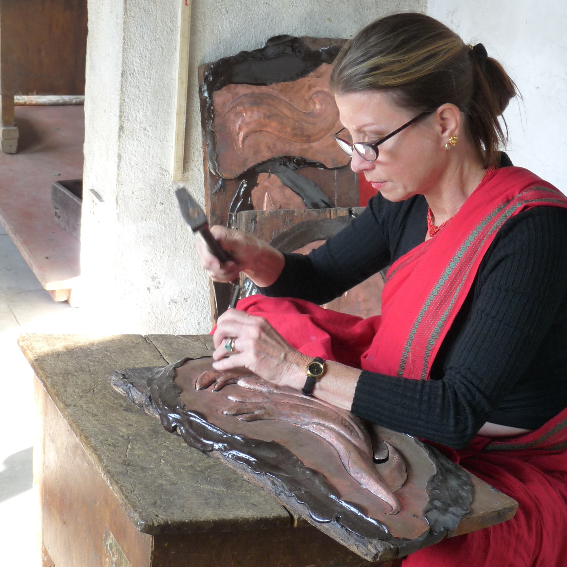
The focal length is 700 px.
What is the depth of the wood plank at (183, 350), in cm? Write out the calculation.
Edges: (145, 337), (212, 337)
Actual size ~ 17.1 cm
Apparent size = 212 - 145 = 67 px
Distance from the camera = focal length * actual size / apparent size = 700 * 17.1 / 67 = 178.7 cm
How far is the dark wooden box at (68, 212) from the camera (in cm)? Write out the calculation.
Edges: (77, 178), (76, 238)
Actual size ~ 34.3 cm
Apparent size = sqrt((77 - 76)**2 + (238 - 178)**2) = 60 px
Distance from the camera = focal length * actual size / apparent size = 700 * 34.3 / 60 = 400.2 cm
